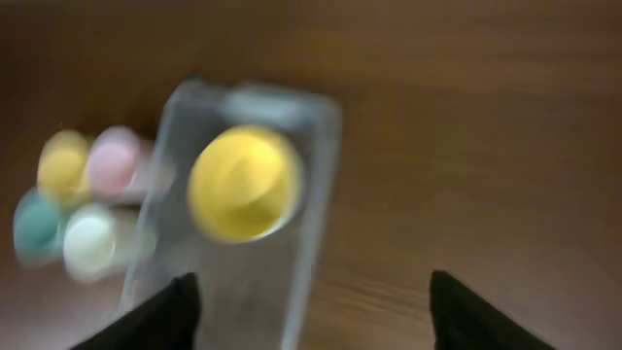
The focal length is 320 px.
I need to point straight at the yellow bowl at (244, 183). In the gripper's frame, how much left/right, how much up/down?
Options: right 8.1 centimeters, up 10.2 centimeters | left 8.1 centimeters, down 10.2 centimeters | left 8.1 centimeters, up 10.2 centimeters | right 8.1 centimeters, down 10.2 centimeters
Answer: left 8.1 centimeters, down 10.2 centimeters
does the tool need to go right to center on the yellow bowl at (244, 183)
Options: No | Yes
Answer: No
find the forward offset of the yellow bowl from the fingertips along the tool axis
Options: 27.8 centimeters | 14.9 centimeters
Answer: 27.8 centimeters
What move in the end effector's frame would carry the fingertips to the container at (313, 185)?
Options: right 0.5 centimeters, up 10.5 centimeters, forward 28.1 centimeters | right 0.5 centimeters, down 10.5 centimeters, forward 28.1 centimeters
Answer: right 0.5 centimeters, down 10.5 centimeters, forward 28.1 centimeters
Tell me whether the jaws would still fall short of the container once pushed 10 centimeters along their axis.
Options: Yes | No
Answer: Yes
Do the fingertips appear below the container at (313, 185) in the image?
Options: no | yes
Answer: yes
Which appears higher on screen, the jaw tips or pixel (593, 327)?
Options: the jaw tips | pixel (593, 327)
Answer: the jaw tips
